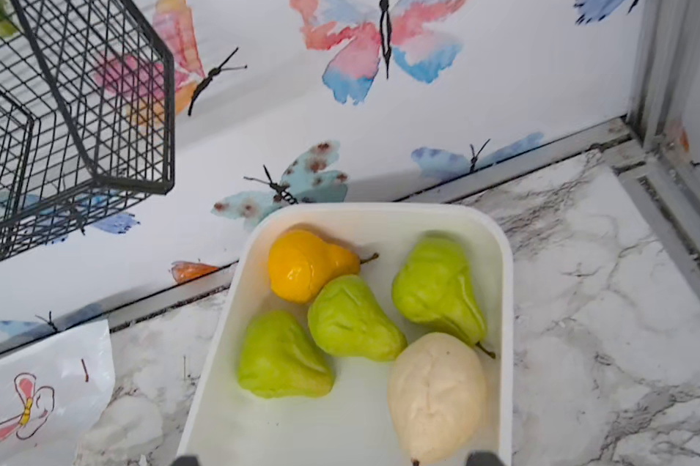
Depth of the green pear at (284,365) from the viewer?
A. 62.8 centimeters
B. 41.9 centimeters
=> B
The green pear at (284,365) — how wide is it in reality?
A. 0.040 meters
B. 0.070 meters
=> B
